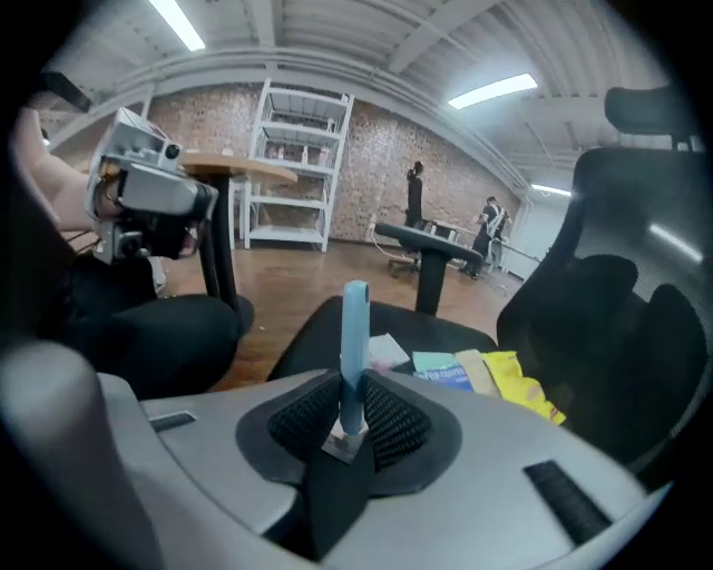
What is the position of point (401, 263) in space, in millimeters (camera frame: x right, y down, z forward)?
(585, -249, 2040)

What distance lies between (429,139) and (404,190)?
3.429 ft

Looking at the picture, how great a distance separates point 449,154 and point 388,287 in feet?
9.525

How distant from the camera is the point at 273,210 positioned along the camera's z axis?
7.003ft

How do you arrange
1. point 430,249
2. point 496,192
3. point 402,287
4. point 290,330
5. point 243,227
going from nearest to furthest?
point 430,249 → point 290,330 → point 402,287 → point 243,227 → point 496,192

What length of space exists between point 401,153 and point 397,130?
36.5 cm

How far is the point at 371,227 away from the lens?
8.826 feet

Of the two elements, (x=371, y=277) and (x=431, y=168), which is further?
(x=431, y=168)

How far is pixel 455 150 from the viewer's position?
2344 millimetres

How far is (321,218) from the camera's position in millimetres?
2291

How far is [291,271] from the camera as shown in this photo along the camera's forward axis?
4.793ft

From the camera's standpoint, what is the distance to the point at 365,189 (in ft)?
7.818

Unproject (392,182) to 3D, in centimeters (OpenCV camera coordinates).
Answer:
(60.9, -162.4, 241.9)

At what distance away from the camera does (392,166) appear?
2296 mm

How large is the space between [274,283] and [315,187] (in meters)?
1.664

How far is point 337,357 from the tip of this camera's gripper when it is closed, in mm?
154

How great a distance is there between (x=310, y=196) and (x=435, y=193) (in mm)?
2183

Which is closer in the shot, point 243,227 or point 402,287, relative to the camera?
point 402,287

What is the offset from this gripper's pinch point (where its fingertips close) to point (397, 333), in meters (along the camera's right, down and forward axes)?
(0.088, 0.043, 0.200)

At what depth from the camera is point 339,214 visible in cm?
245.5

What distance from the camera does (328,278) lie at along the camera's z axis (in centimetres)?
146.6

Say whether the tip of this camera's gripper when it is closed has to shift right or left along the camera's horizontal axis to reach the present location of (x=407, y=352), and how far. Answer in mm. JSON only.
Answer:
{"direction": "right", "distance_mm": 97}

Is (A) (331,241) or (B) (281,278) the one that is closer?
(B) (281,278)

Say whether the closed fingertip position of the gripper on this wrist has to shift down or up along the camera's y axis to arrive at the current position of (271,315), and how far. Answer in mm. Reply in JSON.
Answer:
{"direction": "down", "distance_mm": 134}

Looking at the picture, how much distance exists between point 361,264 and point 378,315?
5.354ft

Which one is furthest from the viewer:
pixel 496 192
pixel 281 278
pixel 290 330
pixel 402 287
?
pixel 496 192

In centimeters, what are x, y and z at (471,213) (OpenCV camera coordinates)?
(255.1, -152.8, 306.7)
